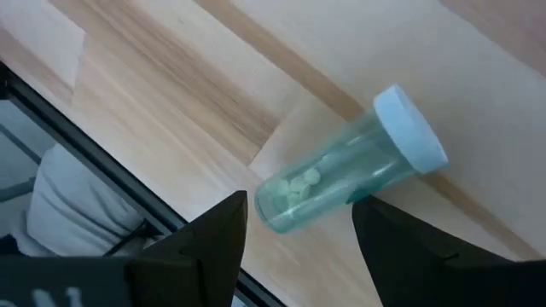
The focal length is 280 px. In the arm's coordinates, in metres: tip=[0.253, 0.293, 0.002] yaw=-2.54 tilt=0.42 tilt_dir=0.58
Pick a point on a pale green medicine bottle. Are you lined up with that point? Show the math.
Pale green medicine bottle: at (305, 193)
Going straight down, the gripper lands at: (303, 201)
Offset right in the picture ~ 0.004 m
Offset up in the picture ~ 0.009 m
Picture right, in the arm's axes = (cos(yaw), sin(yaw)) = (cos(-2.54), sin(-2.54)) = (-0.824, -0.566)
Picture up, in the arm's axes = (-sin(yaw), cos(yaw)) = (0.566, -0.824)
Move = offset right * picture right + offset up * picture up = 0.004 * (-0.824, -0.566) + 0.009 * (0.566, -0.824) = (0.002, -0.010) m
New position = tip + move = (0.253, 0.293) + (0.002, -0.010) = (0.255, 0.283) m
Length of the move = sqrt(0.002**2 + (-0.010)**2) = 0.010 m
Lined up (within 0.02 m)? 0.010 < 0.02, so yes
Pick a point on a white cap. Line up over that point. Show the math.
White cap: at (427, 149)
Going straight down, the gripper lands at: (303, 201)
Offset right in the picture ~ 0.038 m
Offset up in the picture ~ 0.032 m
Picture right, in the arm's axes = (cos(yaw), sin(yaw)) = (cos(-2.54), sin(-2.54)) = (-0.824, -0.566)
Picture up, in the arm's axes = (-sin(yaw), cos(yaw)) = (0.566, -0.824)
Move = offset right * picture right + offset up * picture up = 0.038 * (-0.824, -0.566) + 0.032 * (0.566, -0.824) = (-0.013, -0.048) m
New position = tip + move = (0.253, 0.293) + (-0.013, -0.048) = (0.240, 0.245) m
Length of the move = sqrt((-0.013)**2 + (-0.048)**2) = 0.050 m
Lined up before moving (within 0.02 m)? 0.050 >= 0.02, so no
